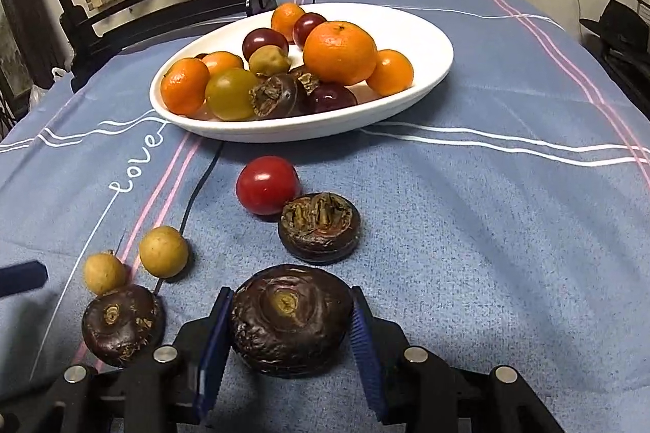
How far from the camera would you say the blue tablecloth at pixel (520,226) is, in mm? 127 mm
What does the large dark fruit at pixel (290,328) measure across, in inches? 1.6 in
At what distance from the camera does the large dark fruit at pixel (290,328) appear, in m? 0.099 m
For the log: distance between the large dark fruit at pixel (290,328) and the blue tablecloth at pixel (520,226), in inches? 4.8 in
